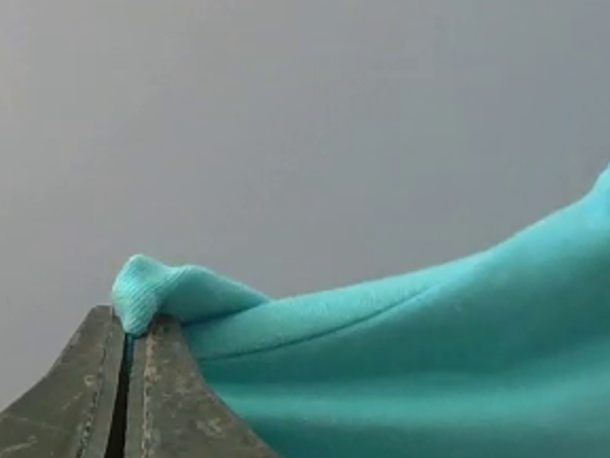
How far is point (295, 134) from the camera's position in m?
0.600

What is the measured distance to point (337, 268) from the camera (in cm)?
62.6

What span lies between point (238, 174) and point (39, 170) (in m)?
0.145

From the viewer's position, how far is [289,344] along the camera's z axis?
158 mm

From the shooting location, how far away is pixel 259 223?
0.611 m

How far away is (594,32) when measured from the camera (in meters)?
0.612

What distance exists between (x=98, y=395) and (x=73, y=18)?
0.508 m

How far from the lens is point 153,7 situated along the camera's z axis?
0.565 metres

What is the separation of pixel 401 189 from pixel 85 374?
1.723 ft

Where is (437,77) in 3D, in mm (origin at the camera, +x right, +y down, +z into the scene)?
(90, -106, 605)

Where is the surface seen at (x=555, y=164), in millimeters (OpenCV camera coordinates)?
(176, -46, 629)

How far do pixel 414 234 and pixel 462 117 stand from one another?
0.090 m

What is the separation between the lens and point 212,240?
61.0 centimetres

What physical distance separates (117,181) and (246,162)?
0.095 metres

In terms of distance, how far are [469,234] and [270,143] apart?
6.34 inches

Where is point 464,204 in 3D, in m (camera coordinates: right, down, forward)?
(0.113, -0.018, 0.627)

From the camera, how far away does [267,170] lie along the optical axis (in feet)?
1.981

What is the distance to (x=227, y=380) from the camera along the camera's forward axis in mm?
160
